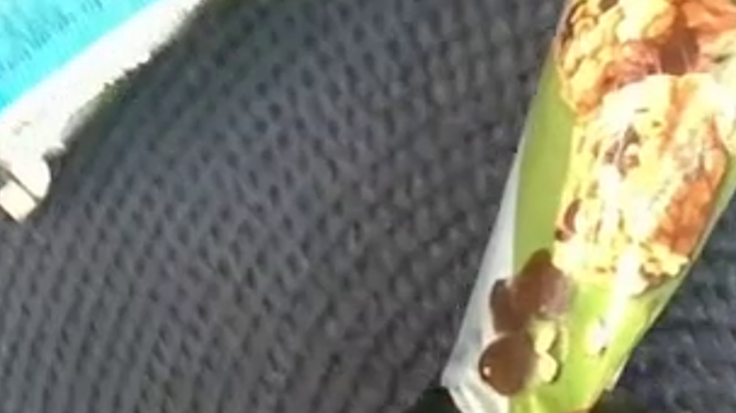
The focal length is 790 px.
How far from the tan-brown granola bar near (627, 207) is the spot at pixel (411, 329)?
roughly 0.046 m
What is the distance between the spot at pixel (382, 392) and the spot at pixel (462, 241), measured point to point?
roughly 0.027 m
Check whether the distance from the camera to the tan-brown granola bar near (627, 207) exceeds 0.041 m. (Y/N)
Y
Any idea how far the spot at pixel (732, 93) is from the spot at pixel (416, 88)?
roughly 0.053 m
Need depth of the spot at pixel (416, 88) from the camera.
roughly 0.128 m
